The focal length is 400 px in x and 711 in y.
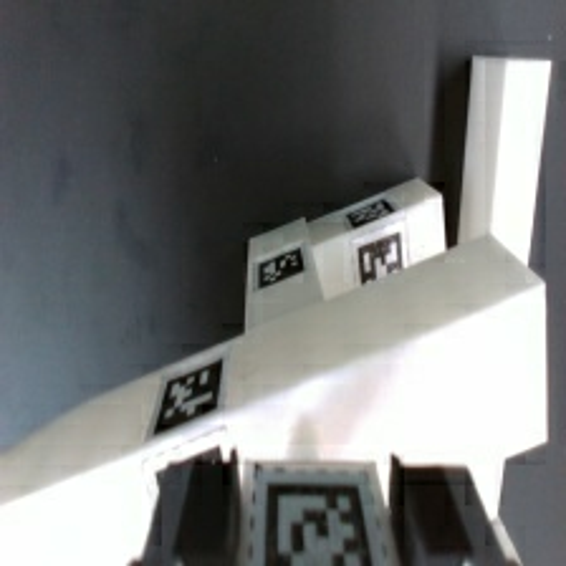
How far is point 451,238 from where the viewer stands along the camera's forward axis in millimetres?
219

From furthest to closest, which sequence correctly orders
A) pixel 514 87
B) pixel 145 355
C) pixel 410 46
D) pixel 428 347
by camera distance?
pixel 145 355 > pixel 410 46 > pixel 514 87 > pixel 428 347

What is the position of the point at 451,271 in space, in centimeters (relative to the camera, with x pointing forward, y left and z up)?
(13.3, -5.5, 0.1)

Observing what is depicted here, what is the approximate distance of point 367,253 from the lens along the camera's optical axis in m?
0.186

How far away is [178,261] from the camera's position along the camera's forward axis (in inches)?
8.35

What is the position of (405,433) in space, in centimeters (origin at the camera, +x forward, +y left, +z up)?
(12.4, -3.7, -2.7)

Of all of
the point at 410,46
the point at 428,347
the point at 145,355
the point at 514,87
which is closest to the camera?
the point at 428,347

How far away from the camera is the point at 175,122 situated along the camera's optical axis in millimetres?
200

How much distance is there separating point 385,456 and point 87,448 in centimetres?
9.7

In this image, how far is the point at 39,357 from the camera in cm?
21.7

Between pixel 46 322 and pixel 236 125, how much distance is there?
0.118 meters

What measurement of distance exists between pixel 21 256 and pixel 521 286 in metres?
0.225

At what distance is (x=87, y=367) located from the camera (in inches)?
8.63

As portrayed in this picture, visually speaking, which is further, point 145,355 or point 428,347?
point 145,355

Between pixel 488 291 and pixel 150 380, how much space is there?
0.376 ft

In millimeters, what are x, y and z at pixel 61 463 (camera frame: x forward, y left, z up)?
(131, 74, -34)

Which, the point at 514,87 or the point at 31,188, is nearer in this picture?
the point at 514,87

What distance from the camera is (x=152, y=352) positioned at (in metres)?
0.220

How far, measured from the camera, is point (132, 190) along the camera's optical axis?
0.671ft

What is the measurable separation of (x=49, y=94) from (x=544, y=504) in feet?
1.027

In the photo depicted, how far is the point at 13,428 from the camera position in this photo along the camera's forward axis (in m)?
0.223

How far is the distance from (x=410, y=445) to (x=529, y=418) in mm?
37
